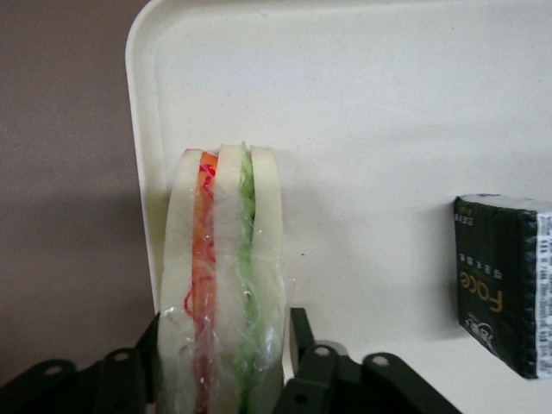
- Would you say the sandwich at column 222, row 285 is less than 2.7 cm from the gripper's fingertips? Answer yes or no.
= no
